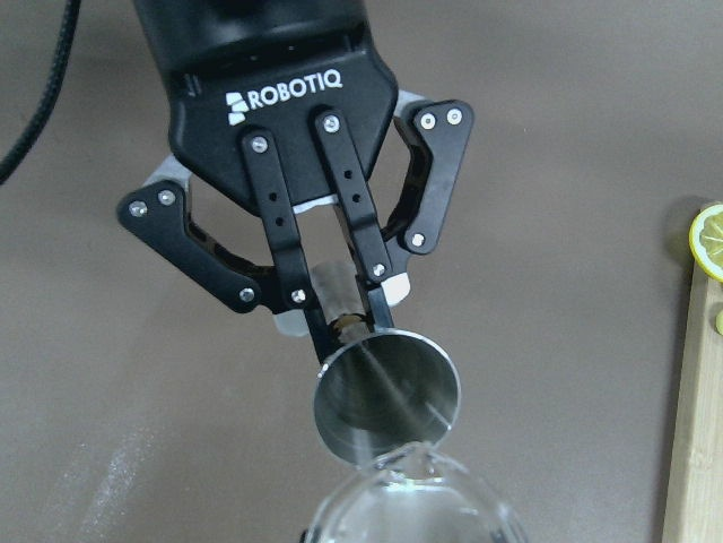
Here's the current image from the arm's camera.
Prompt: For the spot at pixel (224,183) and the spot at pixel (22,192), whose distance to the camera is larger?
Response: the spot at pixel (22,192)

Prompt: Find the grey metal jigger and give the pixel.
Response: (386,395)

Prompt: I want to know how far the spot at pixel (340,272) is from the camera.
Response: 9.2 in

